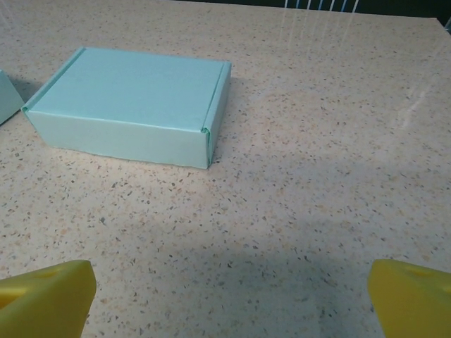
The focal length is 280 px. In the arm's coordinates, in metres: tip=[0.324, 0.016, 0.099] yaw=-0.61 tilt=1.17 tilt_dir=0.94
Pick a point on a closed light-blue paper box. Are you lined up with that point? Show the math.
Closed light-blue paper box: at (130, 95)
Going straight down, the gripper lands at: (224, 329)
Gap right in the image ≈ -0.079 m
Gap up in the image ≈ 0.162 m
Image right, in the arm's axes = (cos(yaw), sin(yaw)) = (cos(-0.61), sin(-0.61)) = (0.820, -0.573)
Image up, in the arm's axes = (-sin(yaw), cos(yaw)) = (0.573, 0.820)
Move = gap right · image right + gap up · image up = -0.079 · (0.820, -0.573) + 0.162 · (0.573, 0.820) = (0.028, 0.178) m
Goal = tip + move = (0.324, 0.016) + (0.028, 0.178) = (0.352, 0.194) m
Distance to move = √(0.028² + 0.178²) = 0.180 m
Lined up (within 0.02 m)? 0.180 ≥ 0.02, so no
